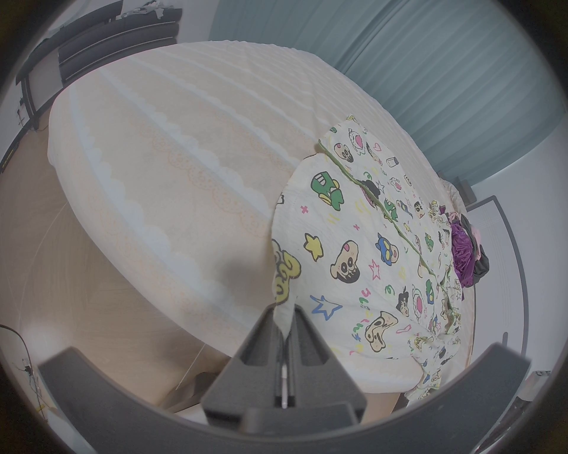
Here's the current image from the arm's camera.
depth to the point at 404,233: 21.7 centimetres
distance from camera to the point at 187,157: 11.7 centimetres
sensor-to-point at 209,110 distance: 14.7 centimetres
